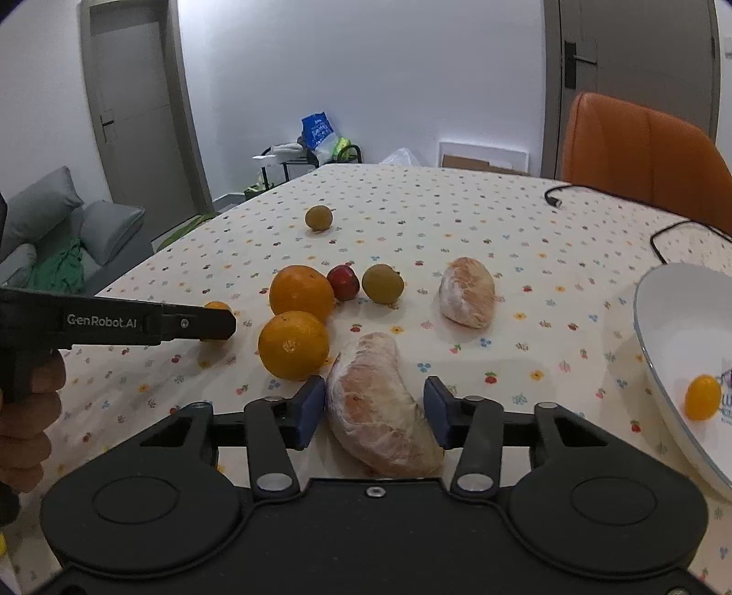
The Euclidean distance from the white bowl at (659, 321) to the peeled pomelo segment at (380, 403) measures 188 mm.
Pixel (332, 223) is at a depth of 355 mm.
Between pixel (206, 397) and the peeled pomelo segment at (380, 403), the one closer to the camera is the peeled pomelo segment at (380, 403).
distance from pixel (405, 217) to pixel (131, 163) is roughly 2580 mm
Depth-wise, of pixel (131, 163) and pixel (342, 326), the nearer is pixel (342, 326).
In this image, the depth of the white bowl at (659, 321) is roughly 163 mm.
